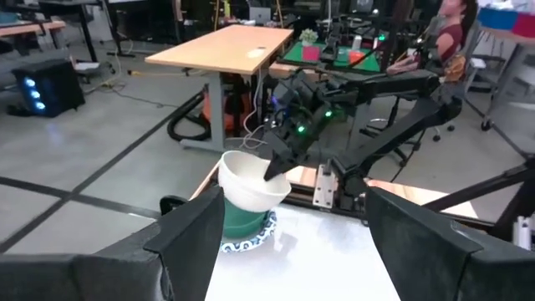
Q: How far off is the white bowl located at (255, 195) from the hand's fingertips? A rough figure will do.
A: 35 centimeters
